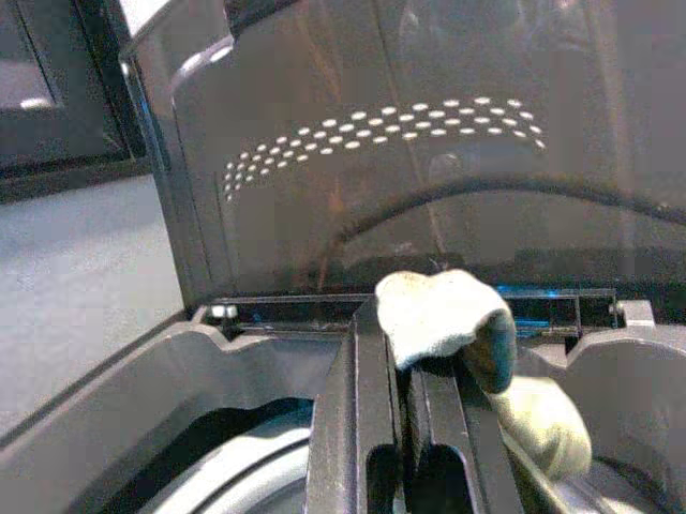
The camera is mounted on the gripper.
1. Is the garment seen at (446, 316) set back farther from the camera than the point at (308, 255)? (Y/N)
N
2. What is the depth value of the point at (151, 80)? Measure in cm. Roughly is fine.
40 centimetres
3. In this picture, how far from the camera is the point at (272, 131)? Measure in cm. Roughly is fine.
36 centimetres
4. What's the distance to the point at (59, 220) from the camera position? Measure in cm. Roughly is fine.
52 centimetres
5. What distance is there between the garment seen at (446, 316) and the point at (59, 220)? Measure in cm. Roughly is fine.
58 centimetres
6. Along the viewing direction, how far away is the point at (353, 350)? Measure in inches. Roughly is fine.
3 inches
